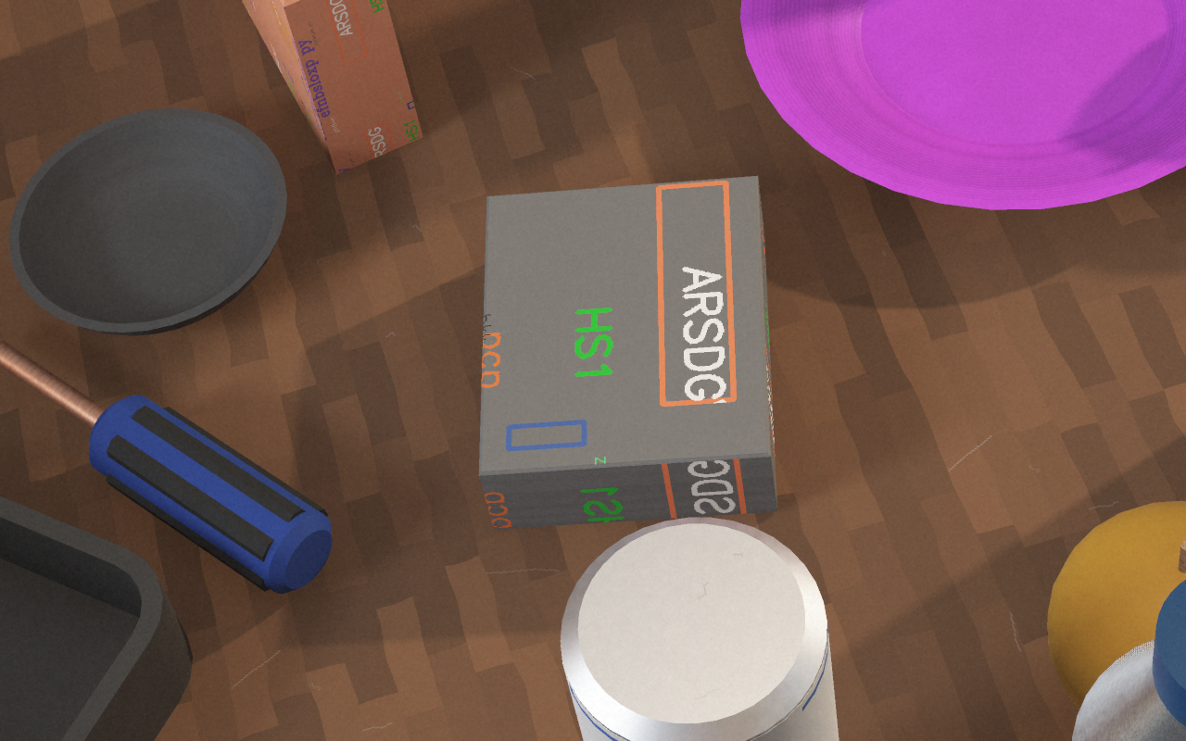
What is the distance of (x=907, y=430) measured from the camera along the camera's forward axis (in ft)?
2.30

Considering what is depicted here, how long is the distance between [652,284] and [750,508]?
6.5 cm

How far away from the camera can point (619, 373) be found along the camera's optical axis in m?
0.69

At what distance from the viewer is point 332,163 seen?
773 millimetres

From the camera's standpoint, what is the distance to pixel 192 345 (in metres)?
0.75

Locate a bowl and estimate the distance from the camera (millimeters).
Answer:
(148, 221), 769 millimeters

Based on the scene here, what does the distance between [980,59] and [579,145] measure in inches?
4.66

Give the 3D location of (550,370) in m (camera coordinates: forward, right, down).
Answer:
(0.692, -0.011, 0.000)

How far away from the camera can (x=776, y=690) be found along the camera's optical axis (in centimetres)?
51.2

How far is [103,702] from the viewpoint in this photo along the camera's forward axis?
2.126 ft

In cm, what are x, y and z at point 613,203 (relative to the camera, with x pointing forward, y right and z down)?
(72.1, 0.6, -4.5)

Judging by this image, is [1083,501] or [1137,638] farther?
[1083,501]

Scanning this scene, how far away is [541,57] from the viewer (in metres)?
0.79

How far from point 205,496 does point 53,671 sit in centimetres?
6.0

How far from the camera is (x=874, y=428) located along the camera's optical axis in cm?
70.3

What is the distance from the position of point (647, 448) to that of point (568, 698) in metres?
0.07

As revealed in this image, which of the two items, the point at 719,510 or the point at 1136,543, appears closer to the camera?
the point at 1136,543

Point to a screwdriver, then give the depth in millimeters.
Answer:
[195, 483], 690 millimeters

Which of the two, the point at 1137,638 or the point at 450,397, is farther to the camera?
the point at 450,397
